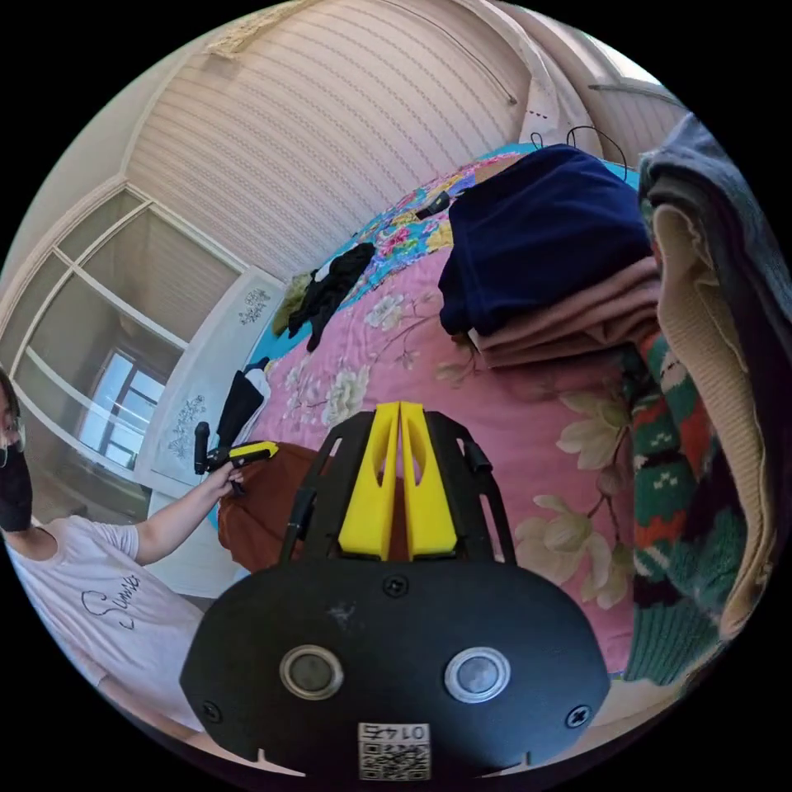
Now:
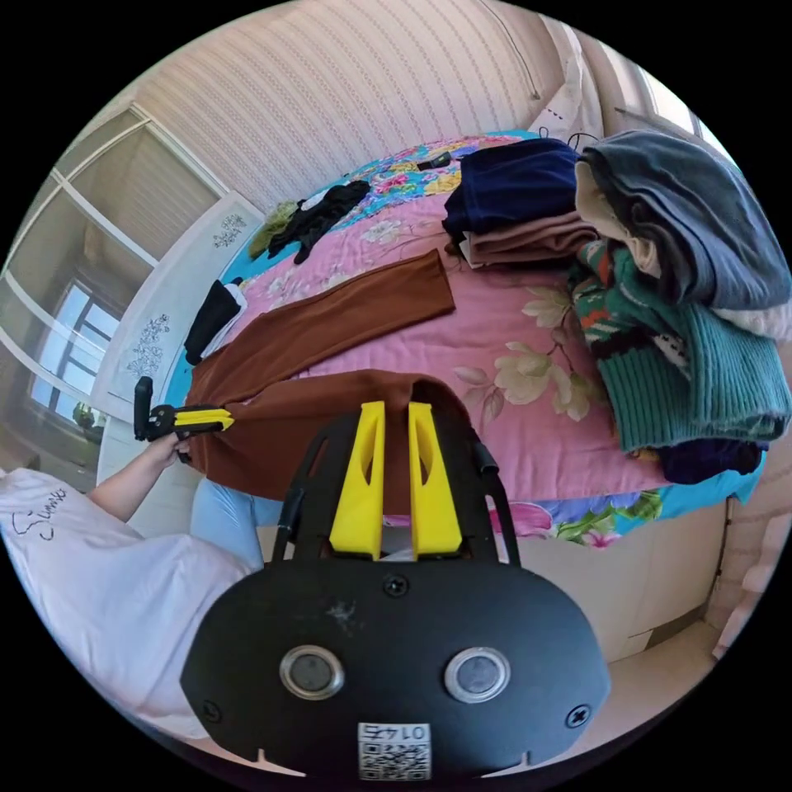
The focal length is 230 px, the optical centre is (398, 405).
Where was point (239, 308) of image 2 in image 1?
[262, 399]
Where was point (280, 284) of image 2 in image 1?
[296, 375]
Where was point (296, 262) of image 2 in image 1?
[309, 350]
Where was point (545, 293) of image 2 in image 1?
[591, 405]
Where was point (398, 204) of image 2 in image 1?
[400, 269]
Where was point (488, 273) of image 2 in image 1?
[511, 376]
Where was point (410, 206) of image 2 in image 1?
[412, 272]
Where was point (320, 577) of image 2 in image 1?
on the gripper
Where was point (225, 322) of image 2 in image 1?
[249, 416]
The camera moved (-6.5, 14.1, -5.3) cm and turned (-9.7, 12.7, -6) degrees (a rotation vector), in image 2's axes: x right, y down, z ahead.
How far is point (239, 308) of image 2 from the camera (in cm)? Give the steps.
Same point in image 1: (262, 399)
Lens distortion: too large to triangulate
Depth ~ 64.6 cm
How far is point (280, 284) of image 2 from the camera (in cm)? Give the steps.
Same point in image 1: (296, 375)
Lens distortion: too large to triangulate
Depth ~ 60.9 cm
